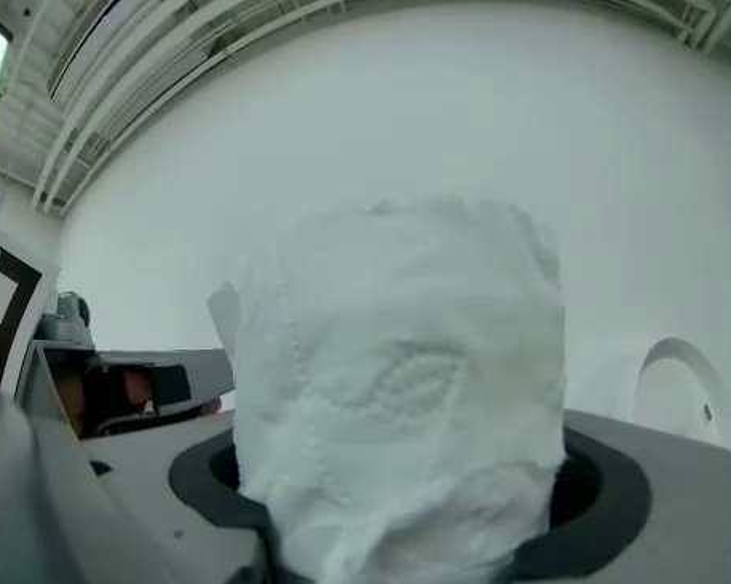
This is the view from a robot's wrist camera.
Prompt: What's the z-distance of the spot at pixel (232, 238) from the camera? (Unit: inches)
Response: 25.7 in.

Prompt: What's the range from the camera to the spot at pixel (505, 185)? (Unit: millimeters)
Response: 452 mm.

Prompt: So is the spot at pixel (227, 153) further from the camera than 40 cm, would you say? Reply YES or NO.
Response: YES.

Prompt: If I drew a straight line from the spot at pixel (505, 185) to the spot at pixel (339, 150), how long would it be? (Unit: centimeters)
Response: 43.5 cm.

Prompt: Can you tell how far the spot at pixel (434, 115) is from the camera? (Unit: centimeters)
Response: 53.8 cm.

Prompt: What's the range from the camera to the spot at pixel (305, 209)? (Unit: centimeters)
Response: 58.9 cm.

